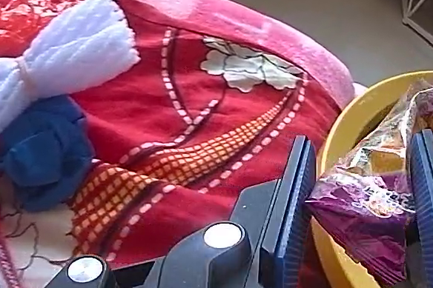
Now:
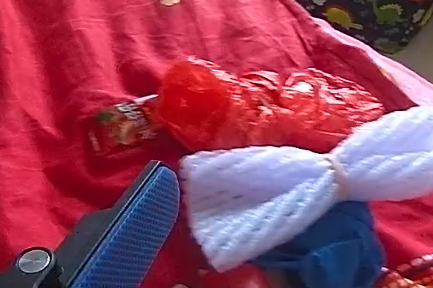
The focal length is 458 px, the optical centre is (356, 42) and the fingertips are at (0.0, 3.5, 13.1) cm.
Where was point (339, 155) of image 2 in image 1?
[26, 55]
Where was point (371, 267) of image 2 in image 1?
[78, 159]
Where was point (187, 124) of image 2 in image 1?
out of view
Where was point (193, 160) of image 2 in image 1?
out of view
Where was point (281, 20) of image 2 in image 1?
out of view
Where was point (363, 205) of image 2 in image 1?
[63, 100]
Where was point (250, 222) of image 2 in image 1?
out of view
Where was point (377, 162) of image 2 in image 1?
[51, 53]
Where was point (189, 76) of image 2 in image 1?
out of view
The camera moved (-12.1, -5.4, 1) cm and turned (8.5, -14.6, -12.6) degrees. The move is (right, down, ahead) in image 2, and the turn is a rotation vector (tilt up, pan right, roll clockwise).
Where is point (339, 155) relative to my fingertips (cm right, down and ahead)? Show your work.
Same point in image 1: (26, 55)
Lens distortion: too large to triangulate
Estimated depth ≈ 24.0 cm
Right of the camera ≈ -0.9 cm
Down from the camera ≈ 6.1 cm
From the fingertips = (right, down, depth) − fingertips = (-0.9, 6.1, 24.0) − (0.0, 3.5, 13.1) = (-0.9, 2.6, 10.9) cm
Would closing now pinch that exact spot? no
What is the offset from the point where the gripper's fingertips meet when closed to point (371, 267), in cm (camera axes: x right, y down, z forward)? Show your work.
Same point in image 1: (78, 159)
Lens distortion: too large to triangulate
Estimated depth ≈ 23.2 cm
Right of the camera ≈ 0.8 cm
Down from the camera ≈ 12.5 cm
From the fingertips = (right, down, depth) − fingertips = (0.8, 12.5, 23.2) − (0.0, 3.5, 13.1) = (0.8, 9.0, 10.1) cm
Would closing now pinch that exact spot? no
